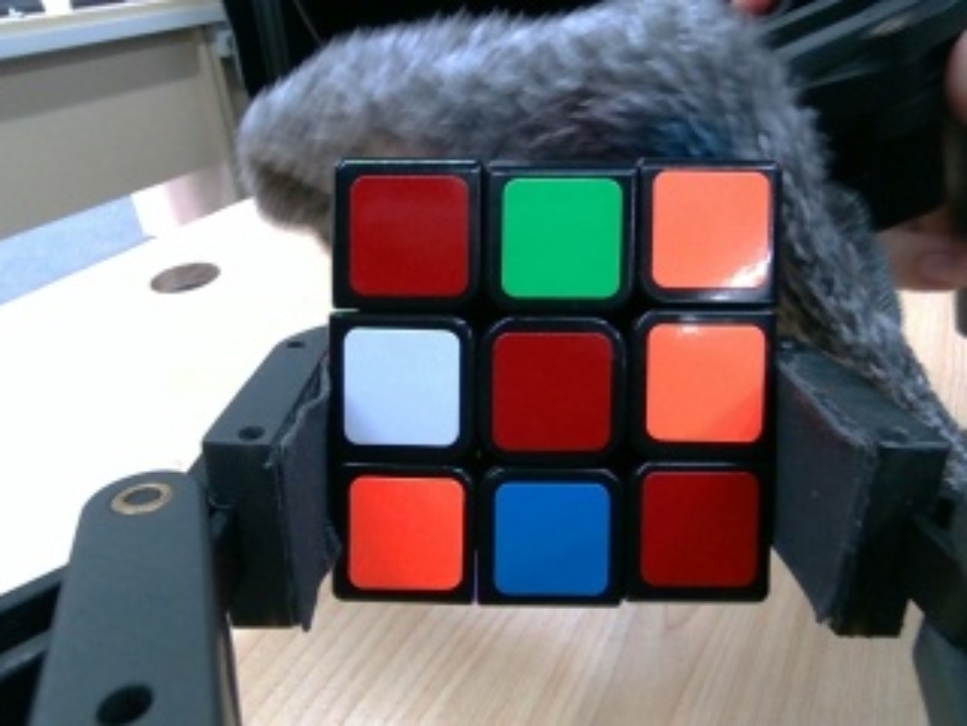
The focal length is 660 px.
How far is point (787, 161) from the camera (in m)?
0.118
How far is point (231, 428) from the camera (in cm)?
7.6
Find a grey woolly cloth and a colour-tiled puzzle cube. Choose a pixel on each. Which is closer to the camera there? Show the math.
Grey woolly cloth: at (630, 80), depth ~ 11.7 cm
Colour-tiled puzzle cube: at (554, 322), depth ~ 9.0 cm
Depths: 9.0 < 11.7
Closer to the camera: colour-tiled puzzle cube
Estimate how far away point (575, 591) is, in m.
0.091
